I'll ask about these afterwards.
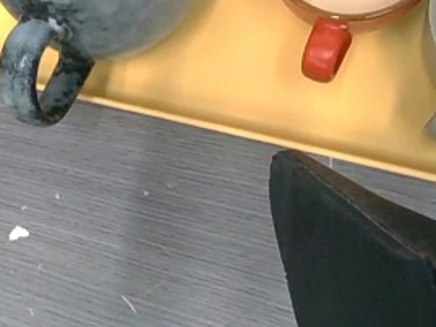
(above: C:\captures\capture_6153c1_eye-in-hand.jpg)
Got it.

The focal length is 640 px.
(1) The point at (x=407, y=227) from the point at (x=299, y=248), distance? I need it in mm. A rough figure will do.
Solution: 36 mm
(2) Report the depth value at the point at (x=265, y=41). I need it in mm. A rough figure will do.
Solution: 299 mm
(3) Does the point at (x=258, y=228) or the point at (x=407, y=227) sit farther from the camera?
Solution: the point at (x=258, y=228)
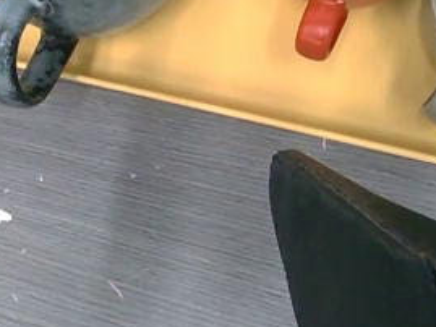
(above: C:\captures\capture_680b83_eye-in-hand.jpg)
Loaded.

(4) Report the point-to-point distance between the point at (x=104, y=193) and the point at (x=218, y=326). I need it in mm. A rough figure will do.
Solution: 75 mm
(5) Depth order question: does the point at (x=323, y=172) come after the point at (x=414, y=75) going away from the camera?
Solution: no
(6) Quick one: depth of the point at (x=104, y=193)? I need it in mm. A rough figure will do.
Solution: 291 mm
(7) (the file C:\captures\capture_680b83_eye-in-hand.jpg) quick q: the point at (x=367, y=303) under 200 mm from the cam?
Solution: yes
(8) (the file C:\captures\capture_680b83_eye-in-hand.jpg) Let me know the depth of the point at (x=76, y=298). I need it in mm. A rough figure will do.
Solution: 289 mm
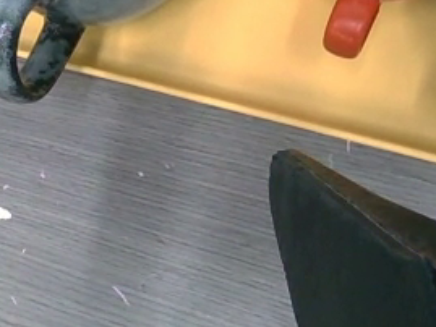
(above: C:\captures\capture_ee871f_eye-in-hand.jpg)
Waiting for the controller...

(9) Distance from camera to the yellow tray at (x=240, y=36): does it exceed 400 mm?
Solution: no
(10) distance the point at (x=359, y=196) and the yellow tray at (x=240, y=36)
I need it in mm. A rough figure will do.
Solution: 160 mm
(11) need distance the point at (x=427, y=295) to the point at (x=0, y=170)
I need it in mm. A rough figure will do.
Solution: 230 mm
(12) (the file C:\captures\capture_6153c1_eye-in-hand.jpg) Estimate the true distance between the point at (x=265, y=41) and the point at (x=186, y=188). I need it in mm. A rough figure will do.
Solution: 77 mm
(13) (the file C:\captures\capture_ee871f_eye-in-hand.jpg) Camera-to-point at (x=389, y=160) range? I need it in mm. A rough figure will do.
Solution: 259 mm
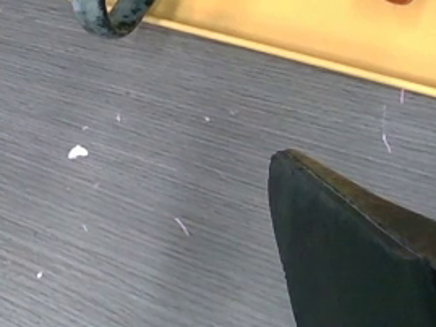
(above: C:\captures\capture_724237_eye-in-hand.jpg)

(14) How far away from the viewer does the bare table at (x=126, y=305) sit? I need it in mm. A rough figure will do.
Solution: 300 mm
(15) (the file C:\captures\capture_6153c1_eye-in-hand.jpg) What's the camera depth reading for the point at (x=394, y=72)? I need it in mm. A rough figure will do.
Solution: 289 mm
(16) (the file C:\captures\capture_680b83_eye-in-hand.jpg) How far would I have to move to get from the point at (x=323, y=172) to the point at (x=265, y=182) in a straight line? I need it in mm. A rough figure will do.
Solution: 153 mm
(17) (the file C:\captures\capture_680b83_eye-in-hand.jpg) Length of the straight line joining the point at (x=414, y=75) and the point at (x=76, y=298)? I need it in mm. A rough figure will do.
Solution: 173 mm
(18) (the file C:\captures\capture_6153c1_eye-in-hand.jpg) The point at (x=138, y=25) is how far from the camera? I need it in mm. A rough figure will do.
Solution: 253 mm
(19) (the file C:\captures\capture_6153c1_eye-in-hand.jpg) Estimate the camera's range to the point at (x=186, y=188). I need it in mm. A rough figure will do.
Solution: 300 mm
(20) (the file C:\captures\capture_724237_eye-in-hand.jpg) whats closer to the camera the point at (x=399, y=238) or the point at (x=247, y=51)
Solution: the point at (x=399, y=238)
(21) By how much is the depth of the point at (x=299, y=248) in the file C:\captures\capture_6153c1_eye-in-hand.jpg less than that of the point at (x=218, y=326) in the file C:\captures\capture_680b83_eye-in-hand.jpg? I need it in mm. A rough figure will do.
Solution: 145 mm
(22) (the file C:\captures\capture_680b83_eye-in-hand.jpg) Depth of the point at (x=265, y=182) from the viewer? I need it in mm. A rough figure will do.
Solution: 282 mm
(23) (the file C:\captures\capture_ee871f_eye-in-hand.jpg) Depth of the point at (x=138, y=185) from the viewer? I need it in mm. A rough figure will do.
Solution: 271 mm
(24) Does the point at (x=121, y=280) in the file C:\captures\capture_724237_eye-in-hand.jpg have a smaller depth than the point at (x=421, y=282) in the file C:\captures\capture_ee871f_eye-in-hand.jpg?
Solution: no
